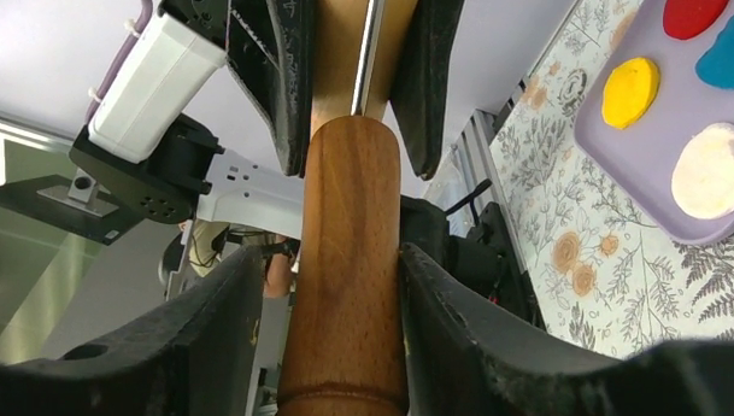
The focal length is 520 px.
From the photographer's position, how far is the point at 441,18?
180 millimetres

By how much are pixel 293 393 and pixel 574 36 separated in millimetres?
610

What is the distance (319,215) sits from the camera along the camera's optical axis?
130 mm

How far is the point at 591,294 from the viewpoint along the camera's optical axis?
457 mm

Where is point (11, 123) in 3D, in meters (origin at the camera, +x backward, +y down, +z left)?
(-0.825, -0.141, 0.598)

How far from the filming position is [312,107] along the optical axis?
183mm

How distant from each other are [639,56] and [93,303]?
2452 millimetres

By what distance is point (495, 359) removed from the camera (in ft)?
0.225

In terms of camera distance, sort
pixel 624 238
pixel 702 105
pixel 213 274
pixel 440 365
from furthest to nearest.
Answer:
pixel 624 238 → pixel 702 105 → pixel 213 274 → pixel 440 365

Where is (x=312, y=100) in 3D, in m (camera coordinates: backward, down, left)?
(-0.182, -0.038, 0.019)

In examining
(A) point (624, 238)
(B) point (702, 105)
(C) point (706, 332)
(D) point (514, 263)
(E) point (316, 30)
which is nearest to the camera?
(E) point (316, 30)

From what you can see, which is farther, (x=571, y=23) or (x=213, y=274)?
(x=571, y=23)

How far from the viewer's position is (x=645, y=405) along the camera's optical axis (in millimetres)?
33

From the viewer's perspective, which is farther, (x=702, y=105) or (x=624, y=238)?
(x=624, y=238)

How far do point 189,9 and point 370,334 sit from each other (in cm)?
27.3

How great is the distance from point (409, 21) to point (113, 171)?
1.165ft

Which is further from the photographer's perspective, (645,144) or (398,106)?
(645,144)

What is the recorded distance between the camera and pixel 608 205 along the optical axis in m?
0.469

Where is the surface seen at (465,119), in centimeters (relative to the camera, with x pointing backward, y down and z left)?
(-83.4, -14.0, -15.5)

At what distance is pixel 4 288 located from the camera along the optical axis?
3.349m

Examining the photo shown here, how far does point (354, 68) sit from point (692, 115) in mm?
338

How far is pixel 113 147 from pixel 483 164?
0.486 meters

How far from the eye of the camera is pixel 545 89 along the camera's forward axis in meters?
0.632
